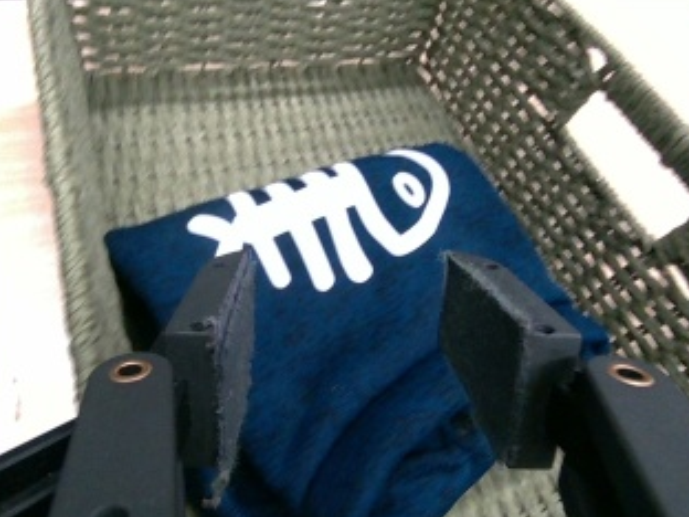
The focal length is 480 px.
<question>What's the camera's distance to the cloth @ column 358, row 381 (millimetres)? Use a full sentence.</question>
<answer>The cloth @ column 358, row 381 lies at roughly 191 mm from the camera.</answer>
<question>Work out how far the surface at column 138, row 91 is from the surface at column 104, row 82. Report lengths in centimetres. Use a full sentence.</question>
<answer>The distance of the surface at column 138, row 91 from the surface at column 104, row 82 is about 2.2 cm.</answer>
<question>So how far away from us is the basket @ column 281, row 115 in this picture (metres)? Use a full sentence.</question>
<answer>Along the camera's viewing axis, the basket @ column 281, row 115 is 0.331 m out.</answer>
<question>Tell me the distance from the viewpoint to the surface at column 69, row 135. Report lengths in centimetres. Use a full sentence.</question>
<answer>Seen from the camera, the surface at column 69, row 135 lies at a depth of 14.1 cm.</answer>
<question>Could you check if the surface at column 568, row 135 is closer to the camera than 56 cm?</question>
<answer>Yes</answer>
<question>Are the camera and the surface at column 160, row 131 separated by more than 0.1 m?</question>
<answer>Yes</answer>
